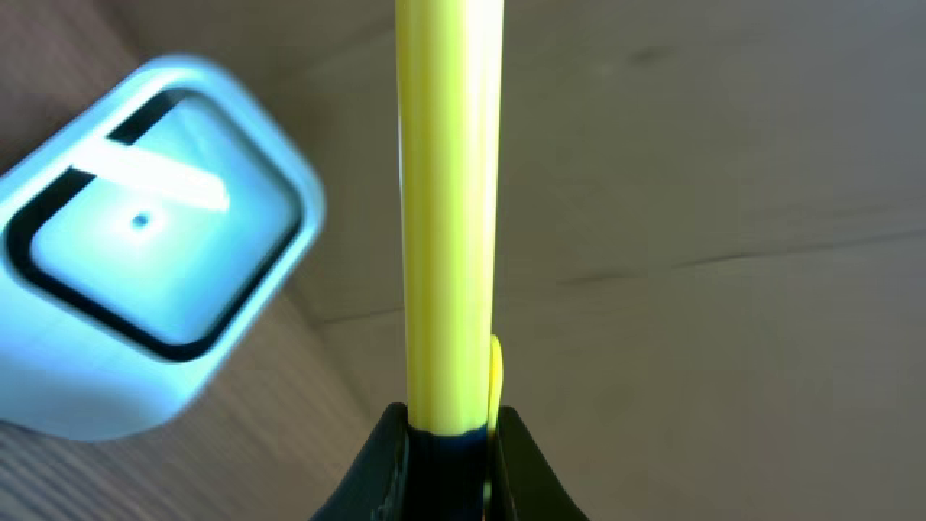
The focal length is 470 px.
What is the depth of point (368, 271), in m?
0.279
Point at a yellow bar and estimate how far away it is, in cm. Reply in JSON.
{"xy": [449, 29], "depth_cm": 5.5}
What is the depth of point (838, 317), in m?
0.212
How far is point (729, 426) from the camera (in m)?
0.262
